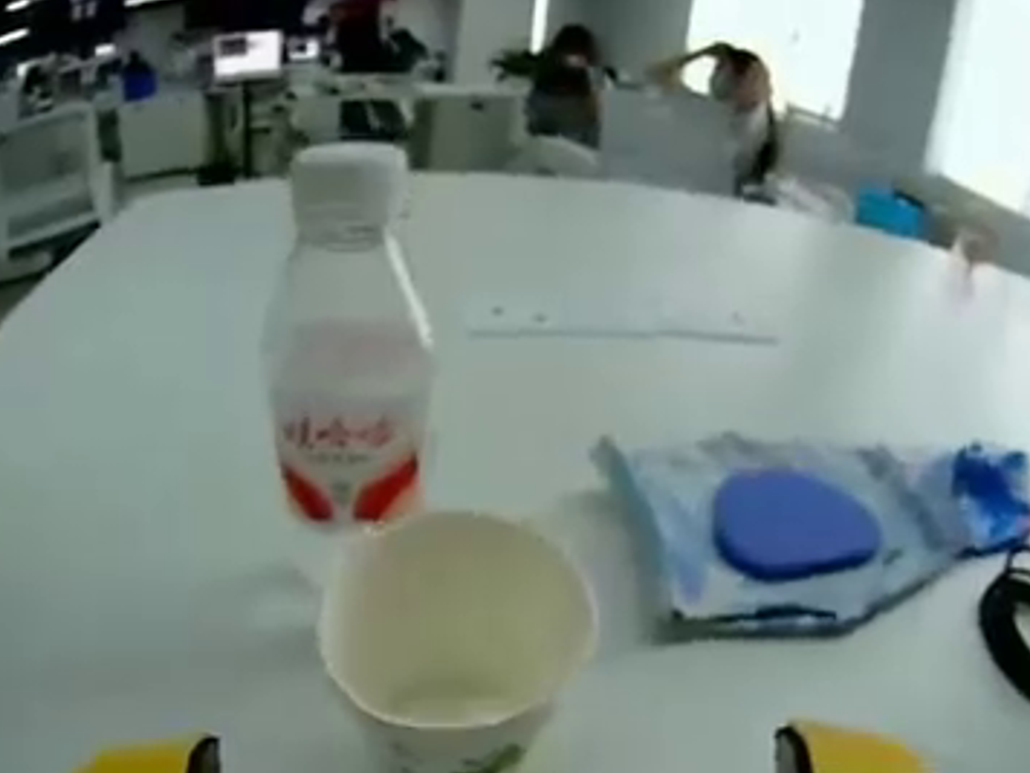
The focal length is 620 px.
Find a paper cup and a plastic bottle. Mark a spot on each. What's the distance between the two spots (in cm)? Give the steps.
Paper cup: at (458, 649), depth ~ 20.6 cm
Plastic bottle: at (348, 360), depth ~ 16.6 cm
Difference across the image ~ 9.6 cm
Depth difference = 20.6 - 16.6 = 4.0 cm
Total distance = sqrt(difference across the image**2 + depth difference**2) = sqrt(9.6**2 + 4.0**2) = 10.4 cm
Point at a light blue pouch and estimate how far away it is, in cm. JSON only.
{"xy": [710, 563], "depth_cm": 27.0}
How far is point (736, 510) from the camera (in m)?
0.295
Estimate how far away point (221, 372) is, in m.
0.391
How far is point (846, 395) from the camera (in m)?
0.438
